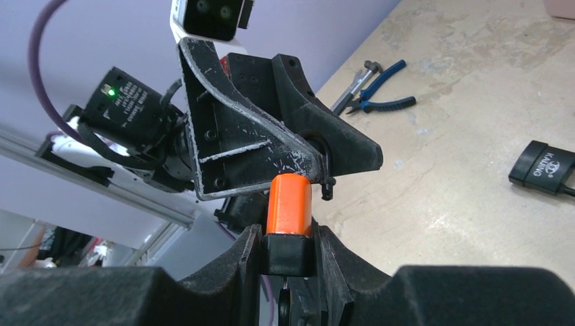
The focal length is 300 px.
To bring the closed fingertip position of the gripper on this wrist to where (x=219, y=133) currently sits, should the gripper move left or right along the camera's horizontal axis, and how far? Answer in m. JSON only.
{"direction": "left", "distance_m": 0.044}

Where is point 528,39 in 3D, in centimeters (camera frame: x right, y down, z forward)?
(36.6, -19.7, 45.1)

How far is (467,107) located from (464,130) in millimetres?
43

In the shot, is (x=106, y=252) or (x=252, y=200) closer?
(x=252, y=200)

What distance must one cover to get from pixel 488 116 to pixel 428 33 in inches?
9.94

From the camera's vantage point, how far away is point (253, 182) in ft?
0.543

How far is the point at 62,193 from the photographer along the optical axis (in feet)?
2.449

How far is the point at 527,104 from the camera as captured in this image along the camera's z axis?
16.08 inches

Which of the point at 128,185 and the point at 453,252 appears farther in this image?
the point at 128,185

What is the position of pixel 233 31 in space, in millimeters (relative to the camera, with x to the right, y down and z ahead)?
(-46, -105, 227)

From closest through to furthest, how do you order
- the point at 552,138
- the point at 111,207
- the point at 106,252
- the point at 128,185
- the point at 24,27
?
1. the point at 552,138
2. the point at 24,27
3. the point at 128,185
4. the point at 111,207
5. the point at 106,252

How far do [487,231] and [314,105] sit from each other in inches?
12.30

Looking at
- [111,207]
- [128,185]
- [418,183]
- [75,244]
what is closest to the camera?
[418,183]

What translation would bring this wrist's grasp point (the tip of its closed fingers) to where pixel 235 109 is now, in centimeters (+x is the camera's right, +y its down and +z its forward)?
(-2.9, -5.7, 1.0)

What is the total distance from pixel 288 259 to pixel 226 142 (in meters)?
0.107

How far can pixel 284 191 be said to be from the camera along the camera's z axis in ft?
0.406

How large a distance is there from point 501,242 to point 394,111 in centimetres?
29.0

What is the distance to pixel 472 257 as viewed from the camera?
36.7 centimetres

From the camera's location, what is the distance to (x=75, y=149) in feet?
1.306

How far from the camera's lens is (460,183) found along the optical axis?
0.419 meters

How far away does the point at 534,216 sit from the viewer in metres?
0.345

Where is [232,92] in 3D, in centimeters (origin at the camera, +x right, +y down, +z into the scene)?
(-3.4, -4.3, 16.9)

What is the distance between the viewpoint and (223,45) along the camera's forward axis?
22.6 cm

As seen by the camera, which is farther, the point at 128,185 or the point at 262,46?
the point at 128,185

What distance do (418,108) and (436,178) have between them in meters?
0.148

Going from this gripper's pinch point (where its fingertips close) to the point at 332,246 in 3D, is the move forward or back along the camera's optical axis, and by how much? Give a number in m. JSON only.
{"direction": "back", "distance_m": 0.048}

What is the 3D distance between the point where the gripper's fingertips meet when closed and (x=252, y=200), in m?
0.378
